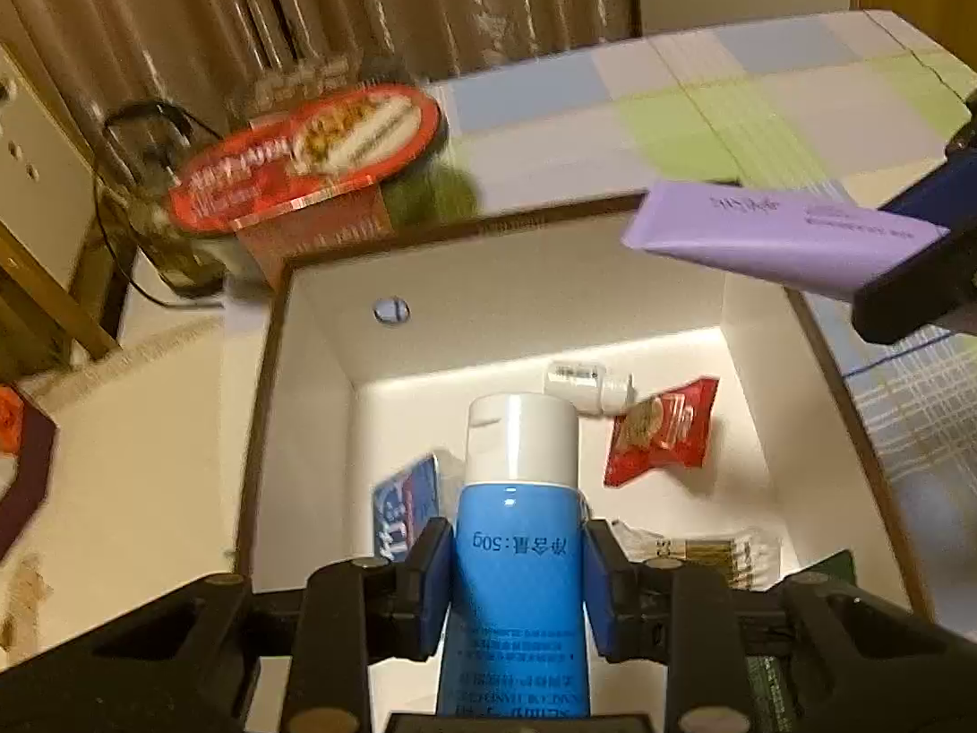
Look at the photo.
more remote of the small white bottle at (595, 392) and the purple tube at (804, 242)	small white bottle
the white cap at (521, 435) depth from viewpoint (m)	0.149
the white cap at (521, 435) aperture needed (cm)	2.5
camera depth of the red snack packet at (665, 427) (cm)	33.4
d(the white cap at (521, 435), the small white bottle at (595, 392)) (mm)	226
